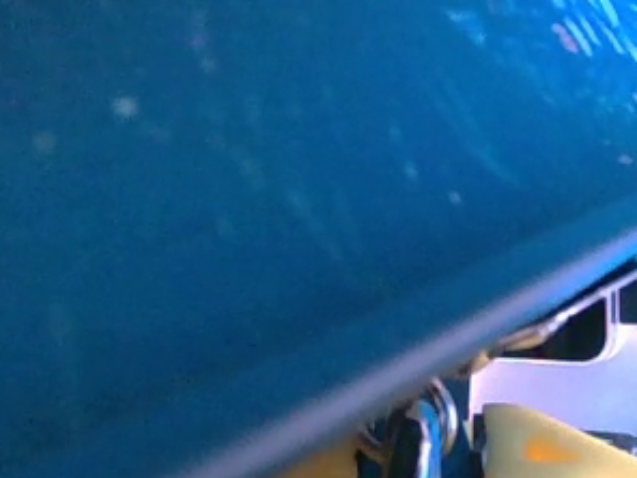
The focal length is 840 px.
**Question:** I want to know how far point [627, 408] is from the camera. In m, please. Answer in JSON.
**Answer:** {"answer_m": 0.209}

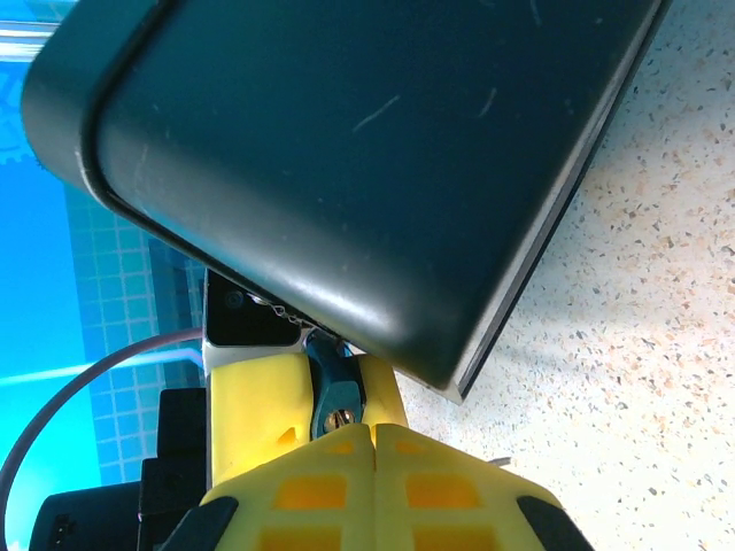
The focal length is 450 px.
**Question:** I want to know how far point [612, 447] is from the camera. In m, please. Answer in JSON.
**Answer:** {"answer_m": 0.214}

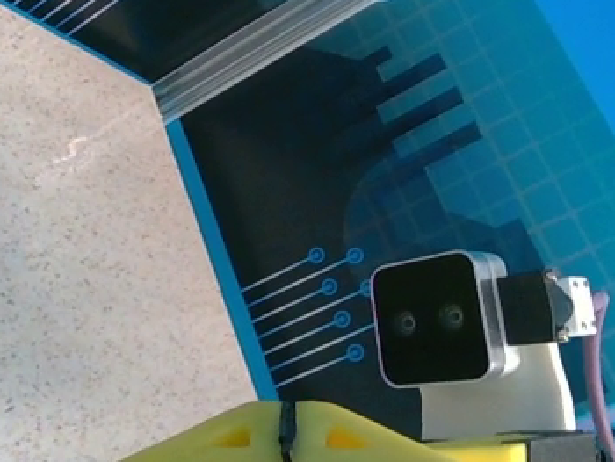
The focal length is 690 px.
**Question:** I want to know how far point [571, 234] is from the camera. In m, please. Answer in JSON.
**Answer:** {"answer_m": 0.653}

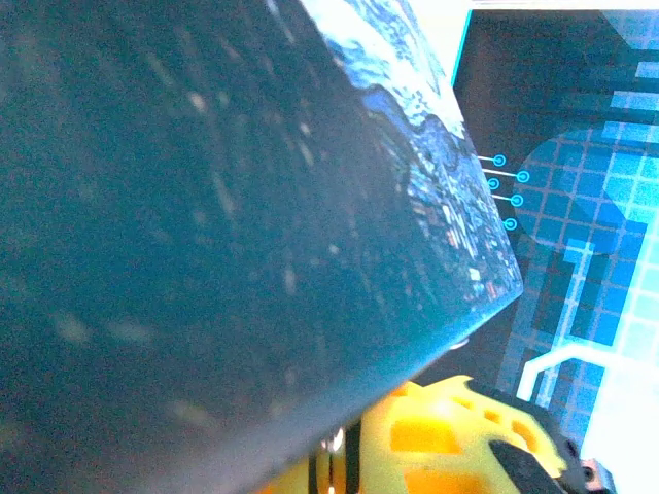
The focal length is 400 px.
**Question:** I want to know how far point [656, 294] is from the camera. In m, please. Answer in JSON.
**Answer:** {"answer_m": 0.530}

